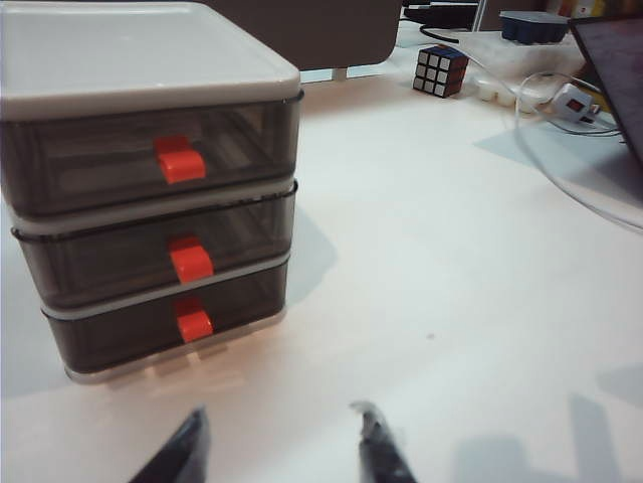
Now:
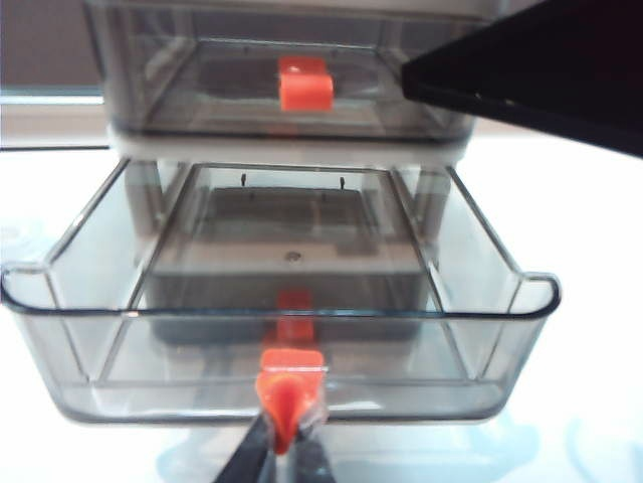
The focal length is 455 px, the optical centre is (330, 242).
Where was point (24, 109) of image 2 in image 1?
out of view
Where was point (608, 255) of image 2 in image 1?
[397, 207]
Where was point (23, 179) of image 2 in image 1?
out of view
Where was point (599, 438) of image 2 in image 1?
[401, 339]
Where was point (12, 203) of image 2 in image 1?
out of view
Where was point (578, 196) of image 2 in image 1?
[373, 161]
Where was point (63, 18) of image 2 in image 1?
out of view
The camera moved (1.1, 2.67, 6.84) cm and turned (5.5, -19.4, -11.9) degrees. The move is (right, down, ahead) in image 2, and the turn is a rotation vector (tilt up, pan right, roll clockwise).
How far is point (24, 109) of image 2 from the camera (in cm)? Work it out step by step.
Match in image 1: out of view, so can't triangulate
Depth by eye ~ 49.0 cm
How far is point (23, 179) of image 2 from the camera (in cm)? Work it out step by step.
Match in image 1: out of view, so can't triangulate
Depth by eye ~ 35.6 cm
